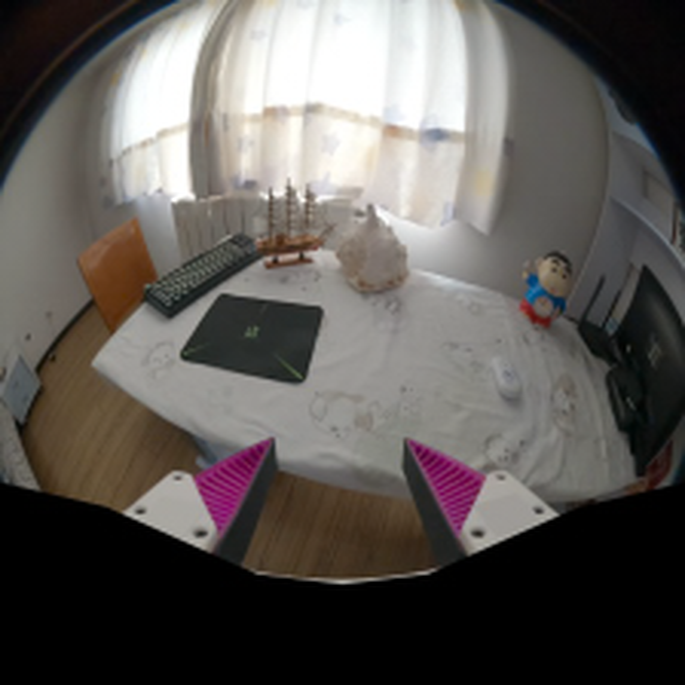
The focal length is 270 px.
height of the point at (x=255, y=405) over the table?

0.0 inches

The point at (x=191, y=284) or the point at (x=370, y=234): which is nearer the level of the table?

the point at (x=191, y=284)

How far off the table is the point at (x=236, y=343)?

0.0 inches

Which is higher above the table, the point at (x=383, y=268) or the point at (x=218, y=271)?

the point at (x=383, y=268)

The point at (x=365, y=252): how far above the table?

3.4 inches

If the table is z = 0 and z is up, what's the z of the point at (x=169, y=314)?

0.7 inches

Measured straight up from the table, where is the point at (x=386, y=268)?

2.3 inches

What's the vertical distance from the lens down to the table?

14.4 inches

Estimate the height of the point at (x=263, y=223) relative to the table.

5.3 inches

